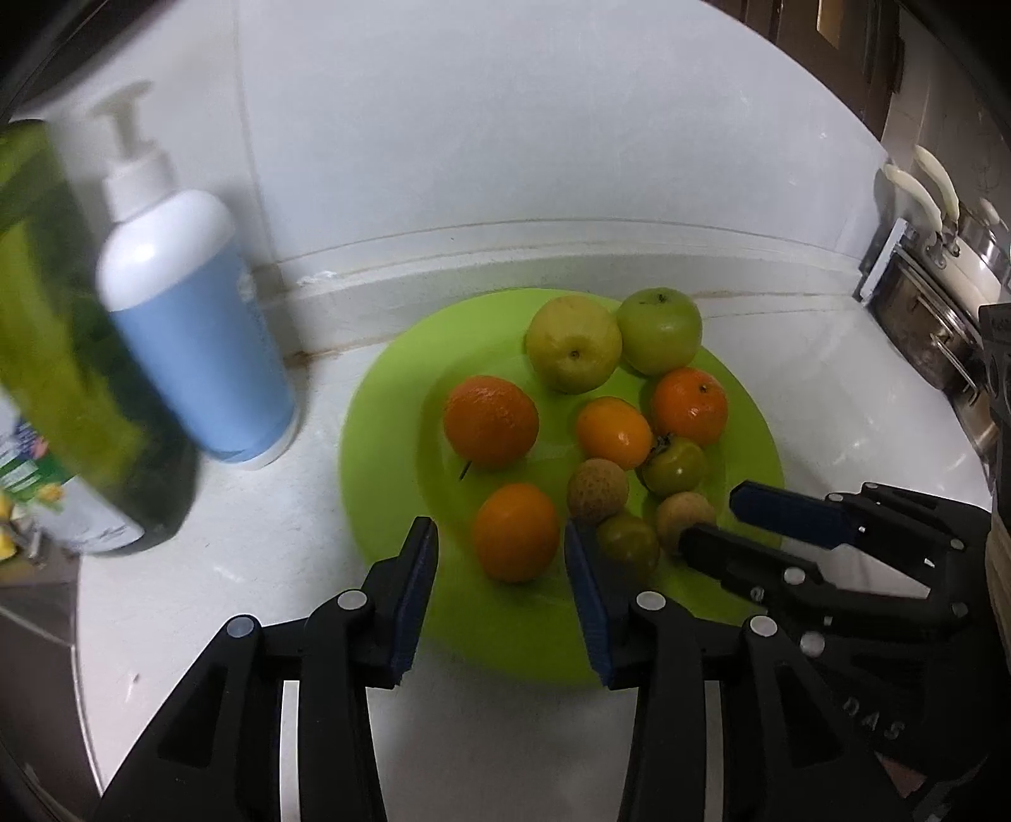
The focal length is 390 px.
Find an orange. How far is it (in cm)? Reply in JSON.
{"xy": [515, 532], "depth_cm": 12.2}
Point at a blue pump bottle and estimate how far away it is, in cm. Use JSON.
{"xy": [190, 329], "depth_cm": 10.1}
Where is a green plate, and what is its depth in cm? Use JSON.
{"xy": [392, 443], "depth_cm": 16.9}
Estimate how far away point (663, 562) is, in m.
0.149
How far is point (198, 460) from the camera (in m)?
0.171
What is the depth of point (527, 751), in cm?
10.8
